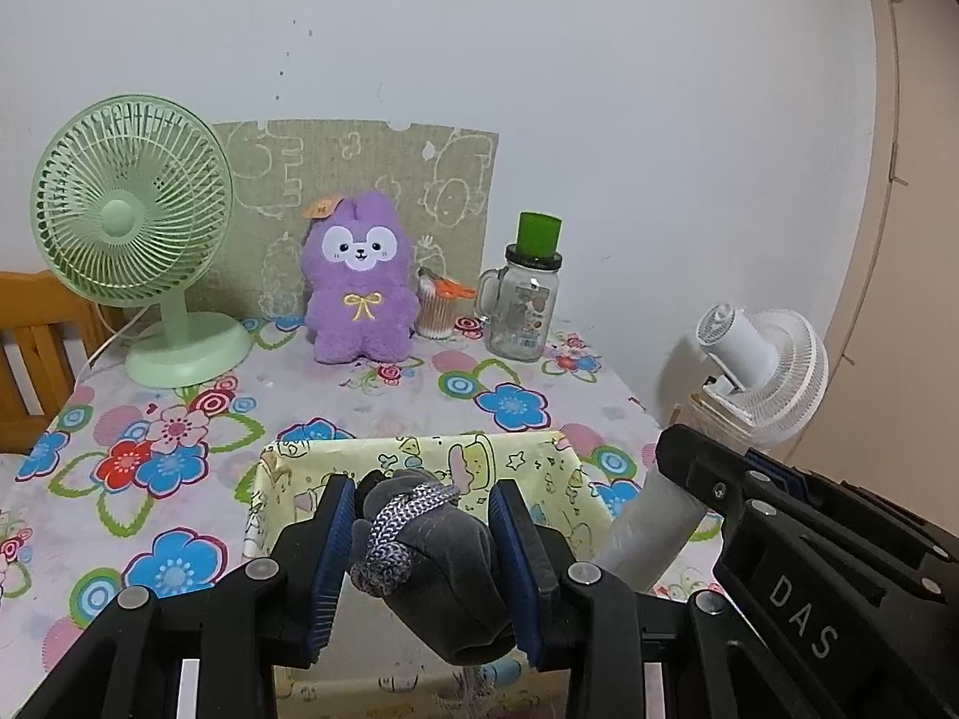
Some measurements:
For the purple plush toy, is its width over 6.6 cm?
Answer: yes
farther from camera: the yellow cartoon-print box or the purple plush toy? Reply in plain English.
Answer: The purple plush toy, by depth.
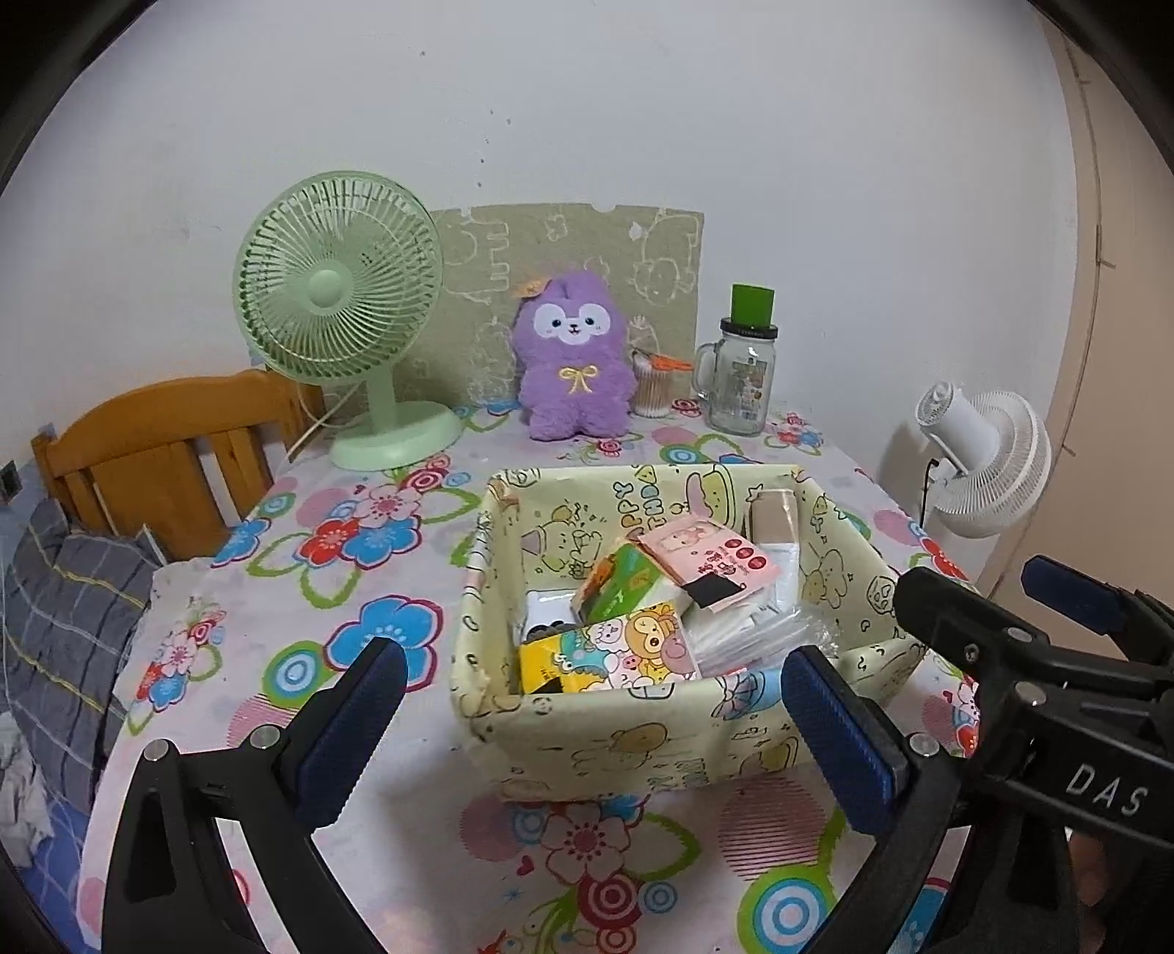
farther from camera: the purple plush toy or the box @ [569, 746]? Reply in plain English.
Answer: The purple plush toy, by depth.
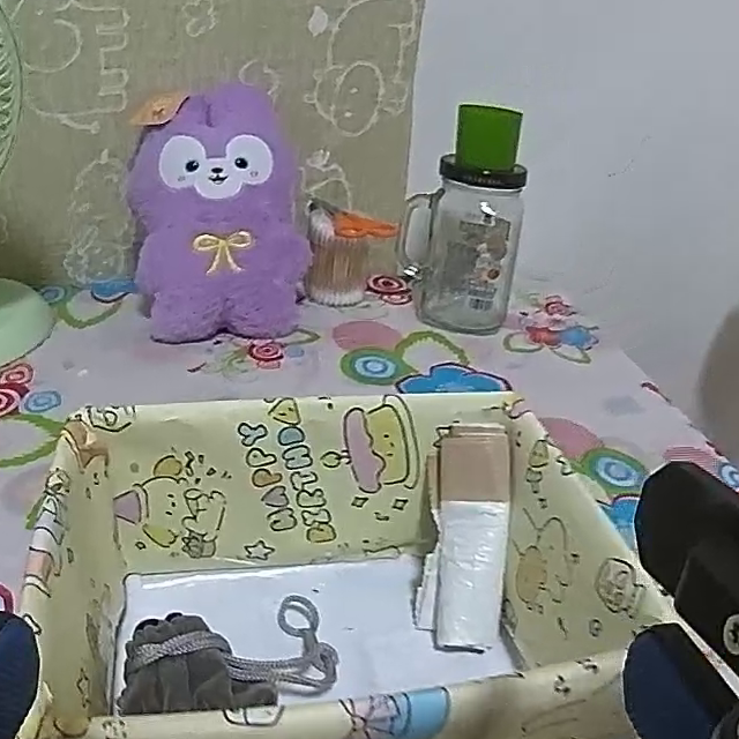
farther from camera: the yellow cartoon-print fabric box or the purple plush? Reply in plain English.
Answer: The purple plush, by depth.
